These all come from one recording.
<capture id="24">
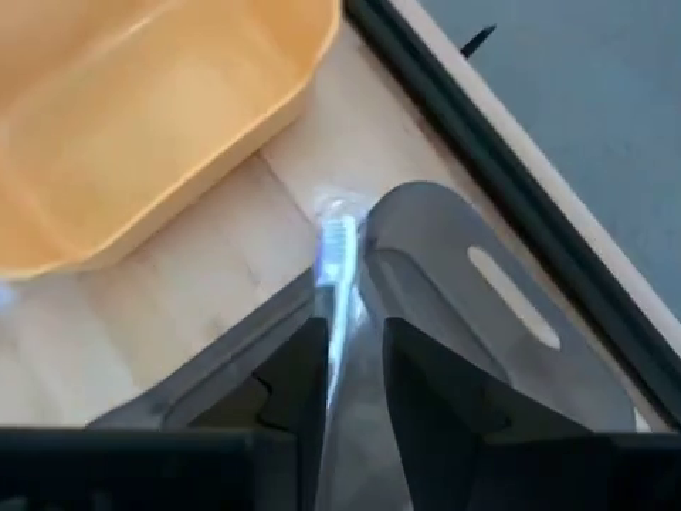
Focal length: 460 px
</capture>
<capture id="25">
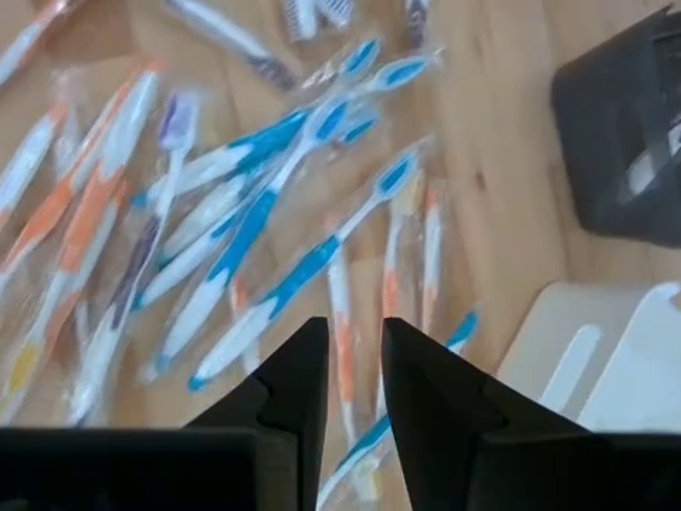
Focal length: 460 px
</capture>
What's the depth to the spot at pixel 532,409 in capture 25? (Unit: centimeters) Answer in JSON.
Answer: {"result_cm": 6.5}
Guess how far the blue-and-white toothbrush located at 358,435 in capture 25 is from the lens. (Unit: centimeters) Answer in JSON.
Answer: {"result_cm": 29.7}
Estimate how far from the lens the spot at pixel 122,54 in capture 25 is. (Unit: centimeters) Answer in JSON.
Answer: {"result_cm": 24.3}
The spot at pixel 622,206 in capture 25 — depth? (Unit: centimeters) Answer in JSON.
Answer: {"result_cm": 29.4}
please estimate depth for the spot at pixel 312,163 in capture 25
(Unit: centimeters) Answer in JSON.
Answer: {"result_cm": 27.8}
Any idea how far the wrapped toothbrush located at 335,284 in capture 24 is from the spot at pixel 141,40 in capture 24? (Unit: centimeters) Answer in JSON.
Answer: {"result_cm": 20.5}
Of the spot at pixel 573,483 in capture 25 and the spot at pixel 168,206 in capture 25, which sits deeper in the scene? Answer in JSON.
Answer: {"result": "spot at pixel 168,206 in capture 25"}
